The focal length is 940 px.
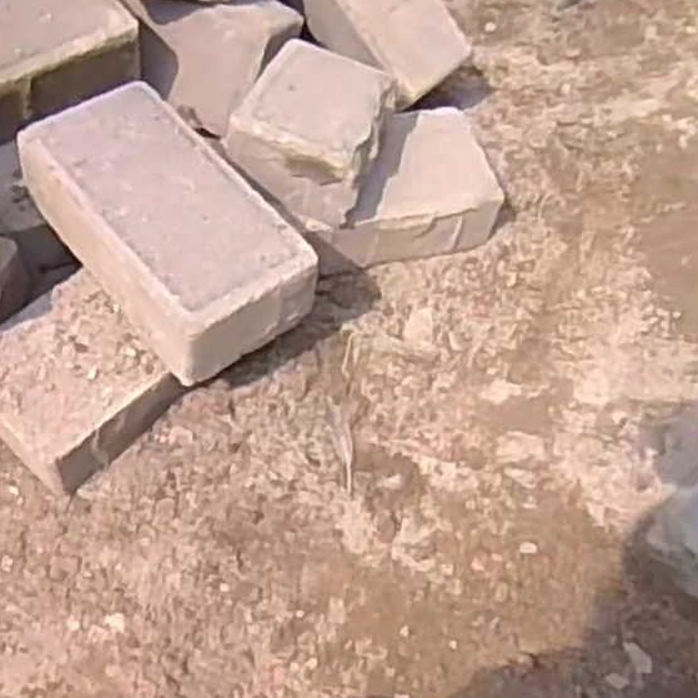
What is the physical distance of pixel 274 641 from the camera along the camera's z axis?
1.937 ft

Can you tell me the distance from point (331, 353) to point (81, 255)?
0.632ft

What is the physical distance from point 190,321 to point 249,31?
0.917ft

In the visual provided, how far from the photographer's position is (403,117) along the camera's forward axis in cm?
74.9

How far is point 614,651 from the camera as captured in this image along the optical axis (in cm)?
60.3

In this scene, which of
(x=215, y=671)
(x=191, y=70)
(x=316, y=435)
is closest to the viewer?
(x=215, y=671)

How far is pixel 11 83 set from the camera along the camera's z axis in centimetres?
64.7

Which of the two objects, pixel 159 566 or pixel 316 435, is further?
pixel 316 435

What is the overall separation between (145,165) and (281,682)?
34.4 centimetres

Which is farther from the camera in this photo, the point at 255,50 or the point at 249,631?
the point at 255,50

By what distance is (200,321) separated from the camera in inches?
21.67

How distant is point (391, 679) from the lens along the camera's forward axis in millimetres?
588

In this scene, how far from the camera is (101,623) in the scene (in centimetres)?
57.5

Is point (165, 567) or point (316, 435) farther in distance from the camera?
point (316, 435)

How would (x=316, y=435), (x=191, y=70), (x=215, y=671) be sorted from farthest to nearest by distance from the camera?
(x=191, y=70) > (x=316, y=435) > (x=215, y=671)

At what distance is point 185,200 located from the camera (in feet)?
1.97

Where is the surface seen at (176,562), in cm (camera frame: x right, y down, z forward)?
(-11.2, 13.8, 59.5)

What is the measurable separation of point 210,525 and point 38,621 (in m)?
0.12

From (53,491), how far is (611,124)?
56.0cm

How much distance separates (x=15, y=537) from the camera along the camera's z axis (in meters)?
0.58

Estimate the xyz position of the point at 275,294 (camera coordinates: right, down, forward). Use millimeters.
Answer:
(-47, -34, 579)

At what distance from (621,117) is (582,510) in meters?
0.37

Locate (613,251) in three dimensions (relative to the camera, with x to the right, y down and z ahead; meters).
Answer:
(0.205, -0.077, 0.775)
